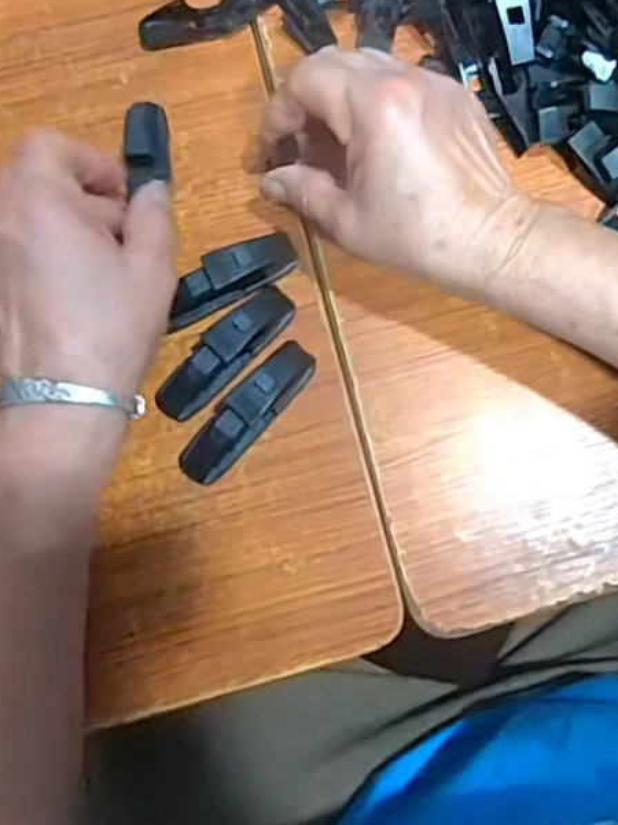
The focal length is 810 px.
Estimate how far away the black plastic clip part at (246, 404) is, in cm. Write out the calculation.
Opposite edges: (303, 348), (188, 479)
Physical size: about 7.9 cm
Apparent size = sqrt((303 - 188)^2 + (479 - 348)^2) = 174 px
Distance from the camera = focal length * physical size / apparent size = 810 * 7.9 / 174 = 36.8 cm
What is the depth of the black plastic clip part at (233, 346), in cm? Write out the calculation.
Opposite edges: (161, 412), (282, 292)
Physical size: about 7.8 cm
Apparent size = sqrt((282 - 161)^2 + (412 - 292)^2) = 170 px
Distance from the camera = focal length * physical size / apparent size = 810 * 7.8 / 170 = 37.2 cm
